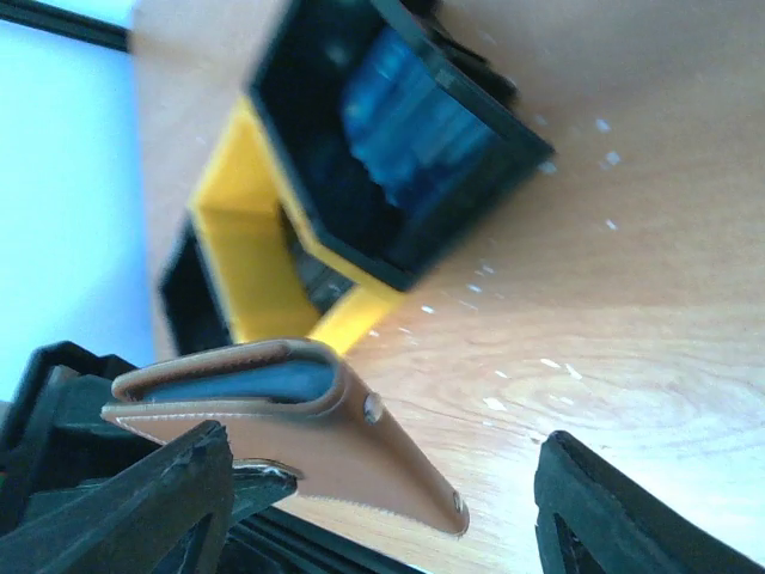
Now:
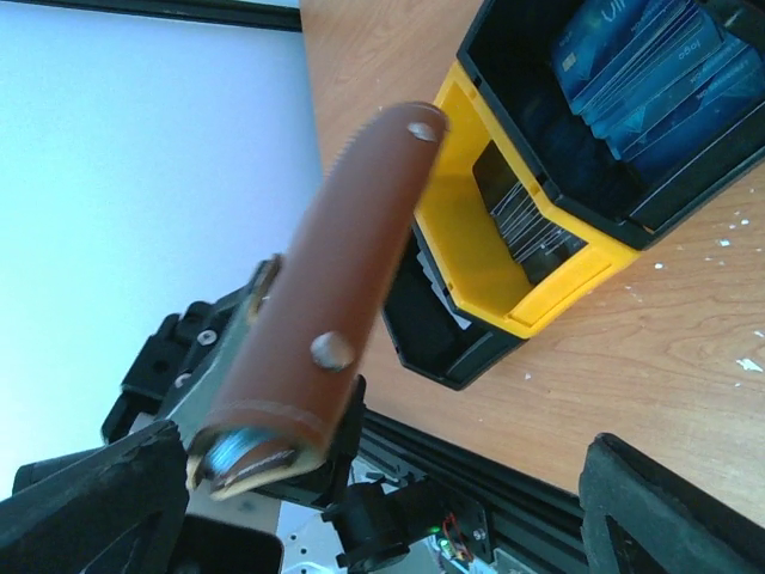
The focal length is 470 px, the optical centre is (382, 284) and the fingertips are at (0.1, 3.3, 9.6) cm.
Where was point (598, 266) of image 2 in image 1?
[368, 306]
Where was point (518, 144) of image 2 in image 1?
[292, 180]
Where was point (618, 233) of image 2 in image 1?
[378, 273]
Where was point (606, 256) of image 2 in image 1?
[375, 296]
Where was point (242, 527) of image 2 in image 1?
out of view
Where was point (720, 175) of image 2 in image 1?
[458, 223]
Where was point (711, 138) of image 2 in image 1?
[451, 188]
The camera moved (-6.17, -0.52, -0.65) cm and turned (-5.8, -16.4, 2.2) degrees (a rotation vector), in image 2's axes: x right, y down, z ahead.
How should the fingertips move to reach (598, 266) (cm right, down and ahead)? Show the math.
Match in image 1: (368, 306)
Lens distortion: small
Without the rotation = (368, 306) rotated by (5.8, 16.4, -2.2) degrees = (505, 256)
Shift in x = 505 - 598 = -93 px
Pixels from centre = 505 - 382 = 123 px
Depth = (focal length * move right - pixels from centre * move ahead) / shift = (470 * (-6.17) - 123 * (-0.65)) / (-93) = (-2899.9 - (-79.95)) / (-93) = -2819.95 / (-93) = 30.3 cm
Right of the camera: about 14.1 cm
Down from the camera: about -1.2 cm
From the fingertips = (right, down, depth) - fingertips = (14.1, -1.2, 30.3) - (0.1, 3.3, 9.6) = (14.0, -4.5, 20.7) cm
Would the fingertips close on that exact spot? no
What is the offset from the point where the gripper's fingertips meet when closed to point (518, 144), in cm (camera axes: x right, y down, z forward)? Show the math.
Match in image 1: (292, 180)
Lens distortion: small
Without the rotation = (292, 180) rotated by (5.8, 16.4, -2.2) degrees = (422, 131)
Shift in x = 422 - 518 = -96 px
Pixels from centre = 422 - 382 = 40 px
Depth = (focal length * move right - pixels from centre * move ahead) / shift = (470 * (-6.17) - 40 * (-0.65)) / (-96) = (-2899.9 - (-26)) / (-96) = -2873.9 / (-96) = 29.9 cm
Right of the camera = (x - centre x) * depth / focal length = (518 - 382) * 29.9 / 470 = 8.7 cm
Down from the camera = (y - centre y) * depth / focal length = (144 - 284) * 29.9 / 470 = -8.9 cm
From the fingertips = (right, down, depth) - fingertips = (8.7, -8.9, 29.9) - (0.1, 3.3, 9.6) = (8.6, -12.2, 20.3) cm
Would the fingertips close on that exact spot? no
